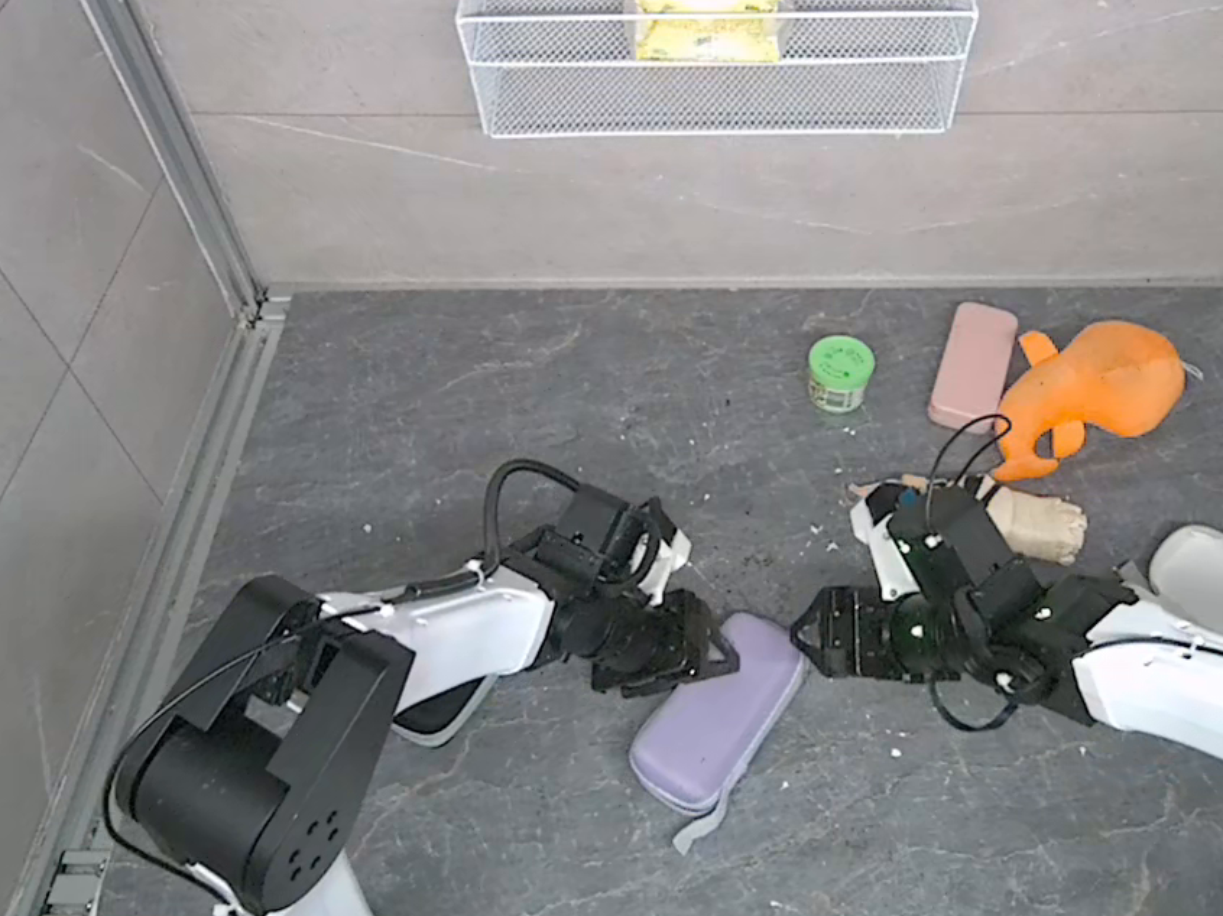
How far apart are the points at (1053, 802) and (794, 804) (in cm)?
21.4
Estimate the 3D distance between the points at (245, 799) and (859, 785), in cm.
54.6
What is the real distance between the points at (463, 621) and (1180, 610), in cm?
70.9
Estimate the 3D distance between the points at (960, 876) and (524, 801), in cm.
35.4
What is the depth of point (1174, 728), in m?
0.575
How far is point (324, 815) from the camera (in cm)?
47.5
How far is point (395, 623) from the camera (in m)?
0.540
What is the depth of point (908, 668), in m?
0.766
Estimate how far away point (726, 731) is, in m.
0.859
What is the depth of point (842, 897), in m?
0.817
